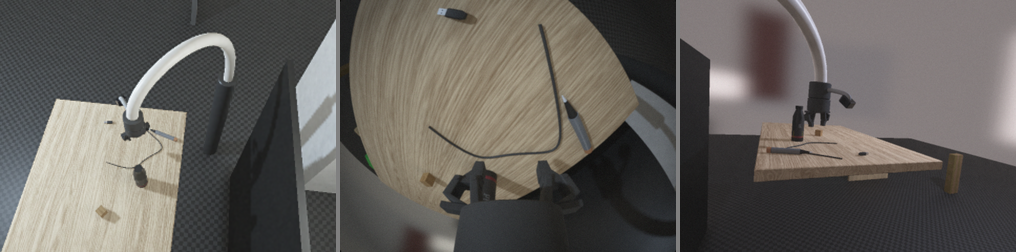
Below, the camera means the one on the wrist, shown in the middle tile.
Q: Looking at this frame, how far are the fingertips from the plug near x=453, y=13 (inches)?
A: Distance from the claw tips to the plug near x=453, y=13 is estimated at 6.9 in.
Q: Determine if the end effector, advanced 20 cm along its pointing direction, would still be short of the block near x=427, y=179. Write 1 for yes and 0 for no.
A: 0
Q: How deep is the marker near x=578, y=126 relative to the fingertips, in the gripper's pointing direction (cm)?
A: Along the tool axis, the marker near x=578, y=126 sits beyond the tool tip by 6.1 cm.
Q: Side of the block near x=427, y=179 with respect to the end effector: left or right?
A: Horizontally, the block near x=427, y=179 is offset from the gripper to the left.
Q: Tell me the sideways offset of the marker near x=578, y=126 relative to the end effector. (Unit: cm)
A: The left/right displacement of the marker near x=578, y=126 relative to the tool tip is 9.8 cm right.
